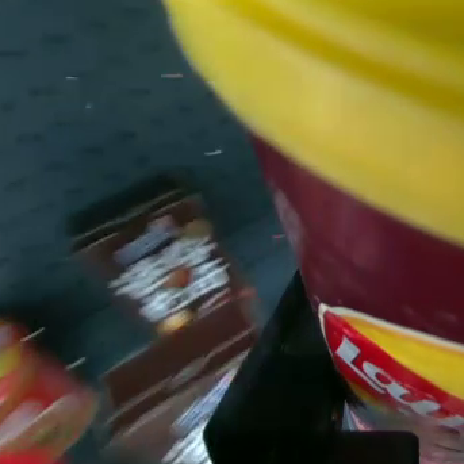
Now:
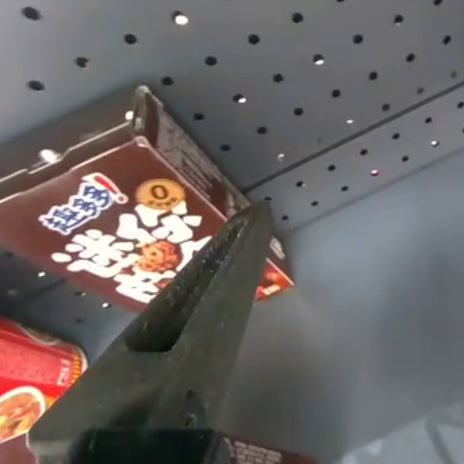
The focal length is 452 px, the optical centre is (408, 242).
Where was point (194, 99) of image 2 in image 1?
[199, 177]
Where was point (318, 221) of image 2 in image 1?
[262, 259]
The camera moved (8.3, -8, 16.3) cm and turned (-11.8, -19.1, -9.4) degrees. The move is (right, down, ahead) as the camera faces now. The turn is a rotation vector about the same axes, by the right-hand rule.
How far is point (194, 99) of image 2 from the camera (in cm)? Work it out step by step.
Match in image 1: (199, 177)
Lens distortion: small
Without the rotation = (199, 177) rotated by (11.8, 19.1, 9.4) degrees = (376, 67)
Disparity in x = 376 - 194 = 182 px
Pixels from centre = 376 - 408 = -32 px
Depth = (focal length × move right - pixels from centre × move ahead) / disparity = (452 × 8.3 - (-32) × 16.3) / 182 = (3751.6 - (-521.6)) / 182 = 4273.2 / 182 = 23.5 cm
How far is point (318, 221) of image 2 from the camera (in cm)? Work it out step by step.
Match in image 1: (262, 259)
Lens distortion: small
Without the rotation = (262, 259) rotated by (11.8, 19.1, 9.4) degrees = (423, 155)
Disparity in x = 423 - 318 = 105 px
Pixels from centre = 423 - 408 = 15 px
Depth = (focal length × move right - pixels from centre × move ahead) / disparity = (452 × 8.3 - 15 × 16.3) / 105 = (3751.6 - 244.5) / 105 = 3507.1 / 105 = 33.4 cm
